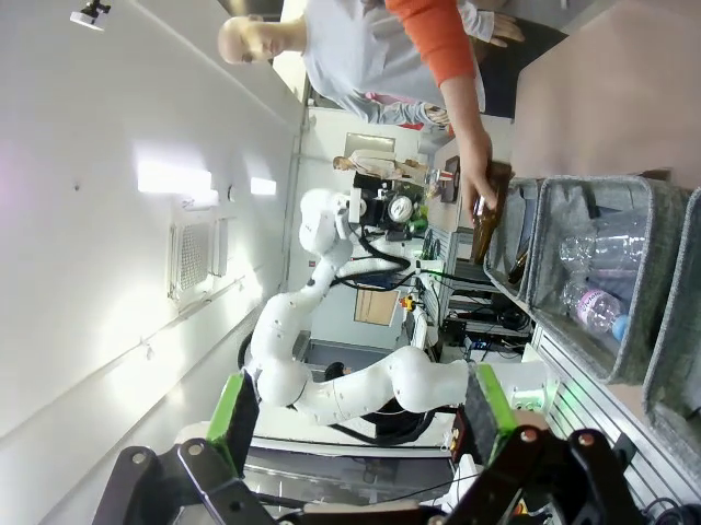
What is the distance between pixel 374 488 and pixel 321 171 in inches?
161.67

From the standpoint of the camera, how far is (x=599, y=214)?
0.532 metres

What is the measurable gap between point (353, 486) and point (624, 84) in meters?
3.501

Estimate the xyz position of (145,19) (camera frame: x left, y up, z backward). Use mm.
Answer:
(1228, 1501, -1795)

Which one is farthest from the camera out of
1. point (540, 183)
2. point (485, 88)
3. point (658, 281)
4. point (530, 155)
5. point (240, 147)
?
point (240, 147)

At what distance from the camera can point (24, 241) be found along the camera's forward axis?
1.260 metres

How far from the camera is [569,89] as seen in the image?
0.645m

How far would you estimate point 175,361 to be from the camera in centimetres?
268.4

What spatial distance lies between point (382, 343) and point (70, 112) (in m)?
4.563

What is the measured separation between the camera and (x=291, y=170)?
5434mm

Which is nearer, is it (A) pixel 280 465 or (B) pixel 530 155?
(B) pixel 530 155

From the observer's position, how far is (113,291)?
195.0cm

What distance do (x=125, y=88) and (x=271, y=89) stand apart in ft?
8.981

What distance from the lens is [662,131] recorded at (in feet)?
1.237

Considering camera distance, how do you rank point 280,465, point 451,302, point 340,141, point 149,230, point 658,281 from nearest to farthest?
1. point 658,281
2. point 149,230
3. point 451,302
4. point 280,465
5. point 340,141

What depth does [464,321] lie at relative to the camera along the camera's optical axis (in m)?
2.385

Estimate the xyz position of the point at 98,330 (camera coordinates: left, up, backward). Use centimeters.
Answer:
(135.8, -32.5, -181.0)

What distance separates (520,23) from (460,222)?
1.609 meters

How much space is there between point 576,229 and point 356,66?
743mm

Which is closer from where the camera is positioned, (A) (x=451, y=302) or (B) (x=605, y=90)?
(B) (x=605, y=90)

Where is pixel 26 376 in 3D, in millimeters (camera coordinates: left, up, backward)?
(1418, -466, -1269)

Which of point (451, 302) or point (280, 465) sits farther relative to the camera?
point (280, 465)

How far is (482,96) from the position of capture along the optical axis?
997 mm
